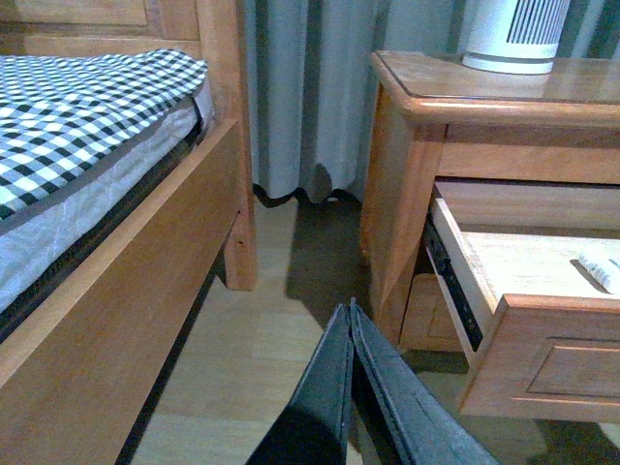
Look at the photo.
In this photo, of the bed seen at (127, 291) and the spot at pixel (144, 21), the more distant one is the spot at pixel (144, 21).
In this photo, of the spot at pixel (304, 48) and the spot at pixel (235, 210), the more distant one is the spot at pixel (304, 48).
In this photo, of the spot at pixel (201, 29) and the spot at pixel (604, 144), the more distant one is the spot at pixel (201, 29).
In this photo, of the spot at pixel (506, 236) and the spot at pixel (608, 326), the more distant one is the spot at pixel (506, 236).
